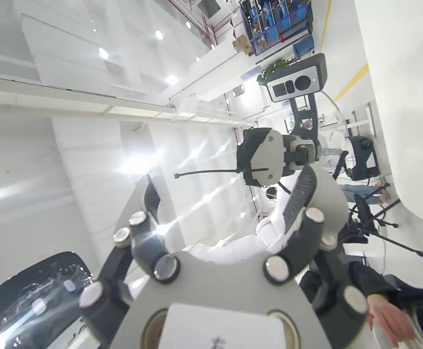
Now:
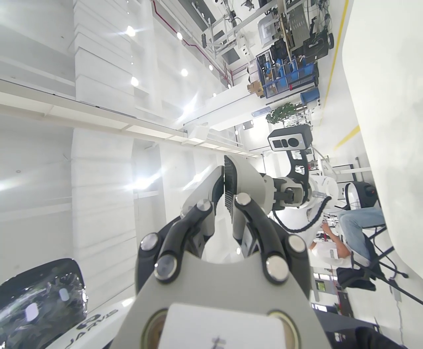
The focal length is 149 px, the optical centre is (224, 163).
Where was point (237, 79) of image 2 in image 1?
[220, 36]
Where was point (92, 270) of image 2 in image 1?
[111, 249]
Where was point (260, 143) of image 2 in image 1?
[253, 110]
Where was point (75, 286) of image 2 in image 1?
[80, 276]
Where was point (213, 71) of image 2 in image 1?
[192, 30]
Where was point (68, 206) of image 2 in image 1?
[72, 197]
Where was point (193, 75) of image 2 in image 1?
[169, 36]
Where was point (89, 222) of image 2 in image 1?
[97, 210]
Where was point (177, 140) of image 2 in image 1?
[166, 117]
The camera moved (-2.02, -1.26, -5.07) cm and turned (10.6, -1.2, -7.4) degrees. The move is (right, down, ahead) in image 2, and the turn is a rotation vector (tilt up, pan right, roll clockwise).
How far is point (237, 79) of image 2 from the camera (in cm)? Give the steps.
Same point in image 1: (220, 36)
Lens distortion: small
With the camera's turn undone = (220, 36) rotated by (-10.6, 1.2, 7.4) degrees = (236, 78)
Disparity in x = 236 - 237 = -1 px, too small to triangulate
Depth ≈ 699.3 cm
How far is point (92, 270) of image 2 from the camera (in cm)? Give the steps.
Same point in image 1: (111, 249)
Lens distortion: small
With the camera's turn undone = (111, 249) rotated by (-10.6, 1.2, 7.4) degrees = (89, 271)
Disparity in x = 89 - 92 = -3 px, too small to triangulate
Depth ≈ 354.4 cm
